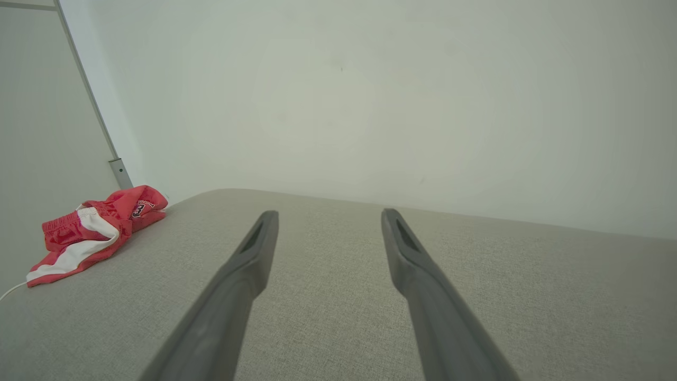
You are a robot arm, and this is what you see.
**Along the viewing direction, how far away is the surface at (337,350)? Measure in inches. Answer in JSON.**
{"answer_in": 8.0}

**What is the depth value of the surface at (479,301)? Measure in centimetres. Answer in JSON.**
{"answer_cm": 23.2}

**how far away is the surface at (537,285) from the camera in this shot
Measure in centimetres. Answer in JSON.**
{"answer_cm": 24.7}

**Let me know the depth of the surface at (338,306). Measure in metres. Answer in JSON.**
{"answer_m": 0.236}

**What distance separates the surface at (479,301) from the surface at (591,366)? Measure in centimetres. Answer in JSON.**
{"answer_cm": 8.6}

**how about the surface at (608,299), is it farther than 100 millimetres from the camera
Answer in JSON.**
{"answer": true}

